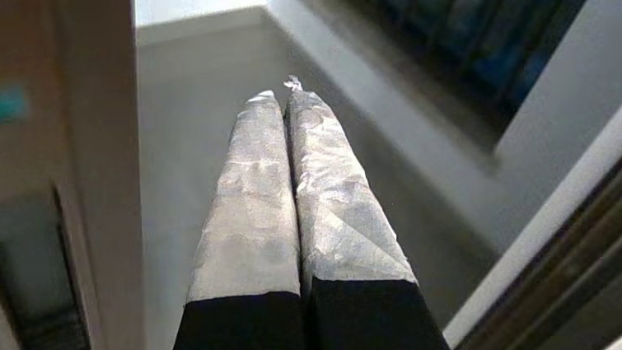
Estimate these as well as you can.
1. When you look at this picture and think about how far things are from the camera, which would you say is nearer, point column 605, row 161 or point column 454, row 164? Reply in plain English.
Point column 605, row 161.
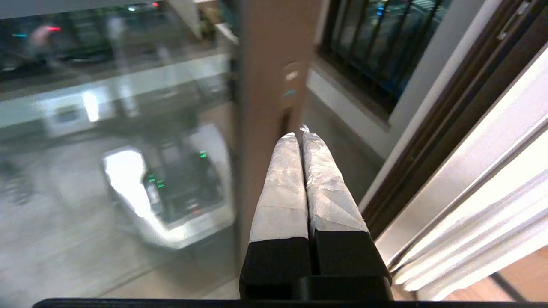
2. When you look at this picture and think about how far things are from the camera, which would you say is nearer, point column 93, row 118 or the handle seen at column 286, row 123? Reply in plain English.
The handle seen at column 286, row 123.
